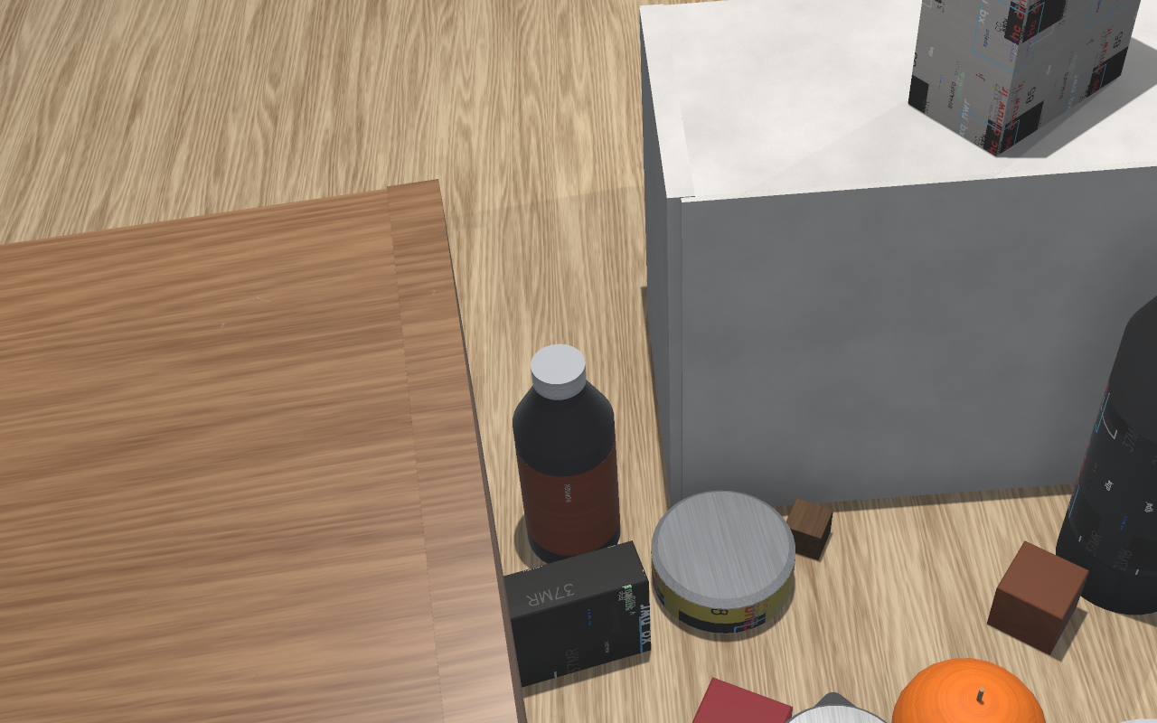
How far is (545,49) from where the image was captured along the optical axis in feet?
4.125

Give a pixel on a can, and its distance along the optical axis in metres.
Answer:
(722, 561), 0.842 metres

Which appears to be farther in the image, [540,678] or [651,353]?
[651,353]

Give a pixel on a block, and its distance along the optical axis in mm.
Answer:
[1037, 597], 809 mm

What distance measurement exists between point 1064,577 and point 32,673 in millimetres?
610

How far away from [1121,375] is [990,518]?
179mm

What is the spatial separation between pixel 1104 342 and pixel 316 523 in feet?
1.828

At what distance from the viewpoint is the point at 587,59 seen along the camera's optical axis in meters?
1.244

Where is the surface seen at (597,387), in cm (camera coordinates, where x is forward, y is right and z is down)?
(98.7, 1.3, 1.8)

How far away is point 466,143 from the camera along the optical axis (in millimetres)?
1175

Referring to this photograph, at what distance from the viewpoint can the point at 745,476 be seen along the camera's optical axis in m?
0.886

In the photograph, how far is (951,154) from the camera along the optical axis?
0.735 m

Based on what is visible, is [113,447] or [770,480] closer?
[113,447]

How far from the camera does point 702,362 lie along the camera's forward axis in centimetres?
80.9

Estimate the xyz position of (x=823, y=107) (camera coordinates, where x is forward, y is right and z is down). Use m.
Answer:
(0.767, 0.130, -0.135)

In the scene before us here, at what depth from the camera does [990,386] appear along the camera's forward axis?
2.744 ft

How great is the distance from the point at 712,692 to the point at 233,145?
25.35 inches

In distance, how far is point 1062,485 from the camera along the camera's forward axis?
90.9cm

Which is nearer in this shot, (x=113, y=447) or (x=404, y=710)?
(x=404, y=710)
